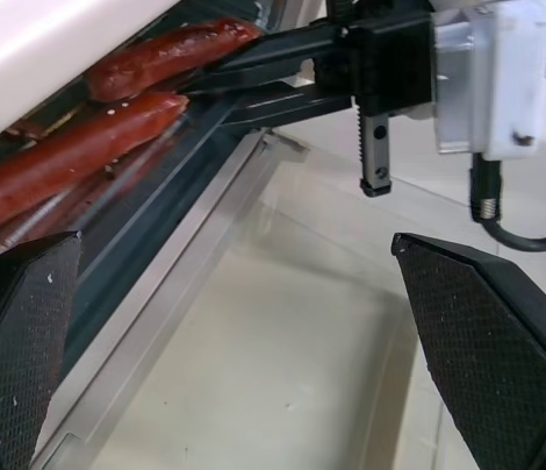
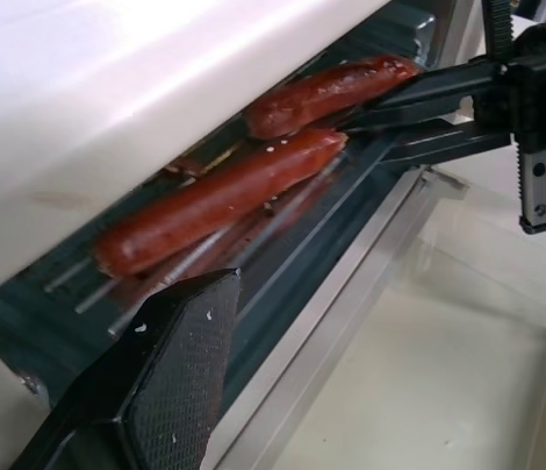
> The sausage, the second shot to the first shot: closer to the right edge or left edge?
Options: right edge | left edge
left edge
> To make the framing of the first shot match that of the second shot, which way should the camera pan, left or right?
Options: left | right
left
